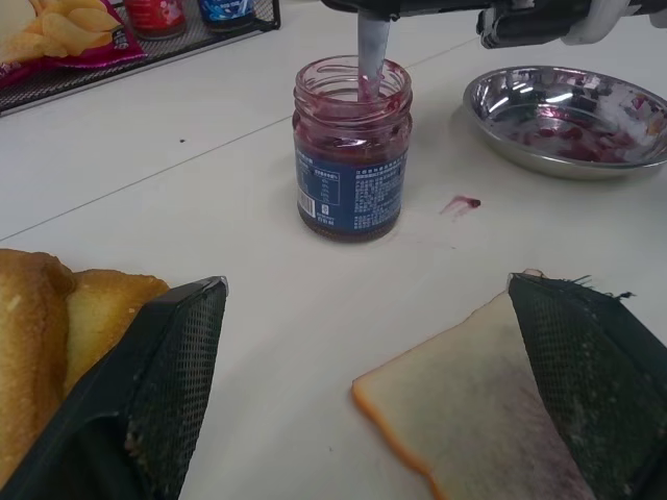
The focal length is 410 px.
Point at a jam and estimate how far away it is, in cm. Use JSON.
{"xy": [351, 133], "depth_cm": 17.5}
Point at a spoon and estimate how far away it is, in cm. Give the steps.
Position in the image: (370, 50)
Endpoints: (357, 55), (385, 55)
Size in the image = 385 - 357 = 28 px
Real size ≈ 1.2 cm
Distance = focal length · real size / size in the image = 410 · 1.2 / 28 = 17.6 cm
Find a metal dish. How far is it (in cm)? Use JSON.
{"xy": [567, 105], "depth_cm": 30.7}
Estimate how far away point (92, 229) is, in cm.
23.0
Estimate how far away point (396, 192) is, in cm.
20.8
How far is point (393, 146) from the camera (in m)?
0.184
